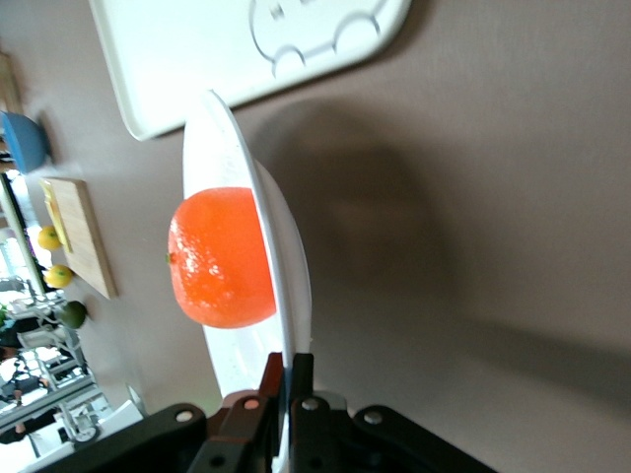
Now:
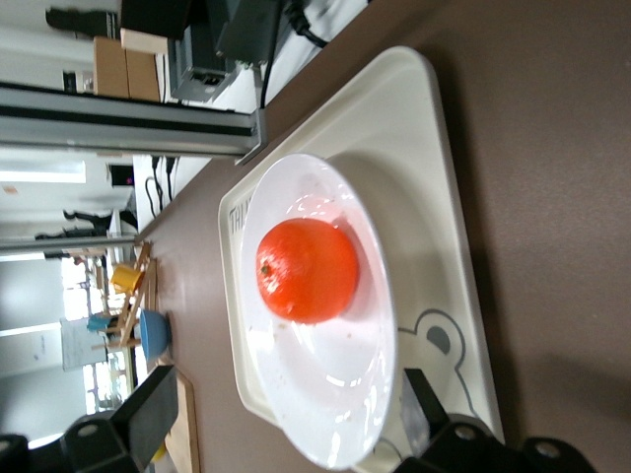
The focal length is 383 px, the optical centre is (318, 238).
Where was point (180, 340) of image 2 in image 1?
[60, 138]
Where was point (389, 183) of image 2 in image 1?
out of view
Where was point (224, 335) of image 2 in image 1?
[105, 86]
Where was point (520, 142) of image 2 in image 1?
out of view
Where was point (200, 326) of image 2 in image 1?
[77, 99]
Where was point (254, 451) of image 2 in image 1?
[156, 196]
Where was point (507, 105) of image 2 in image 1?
out of view
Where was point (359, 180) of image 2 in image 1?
out of view
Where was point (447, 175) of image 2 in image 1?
out of view
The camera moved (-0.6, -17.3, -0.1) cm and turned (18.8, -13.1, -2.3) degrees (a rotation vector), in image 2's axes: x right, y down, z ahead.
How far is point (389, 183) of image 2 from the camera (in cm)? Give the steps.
Match in image 1: out of view, so can't triangulate
Depth ~ 24.3 cm
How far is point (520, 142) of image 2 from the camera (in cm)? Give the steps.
Match in image 1: out of view, so can't triangulate
Depth ~ 17.2 cm
